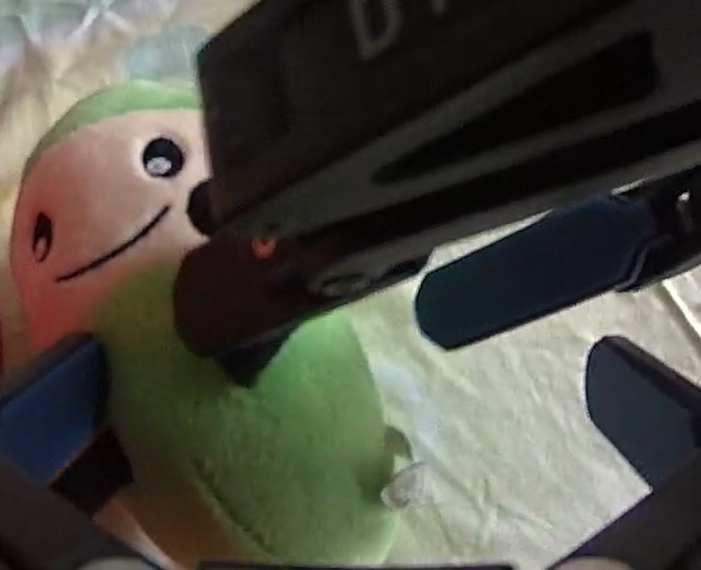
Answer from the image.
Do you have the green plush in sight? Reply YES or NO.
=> YES
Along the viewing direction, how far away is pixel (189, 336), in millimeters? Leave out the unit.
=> 137
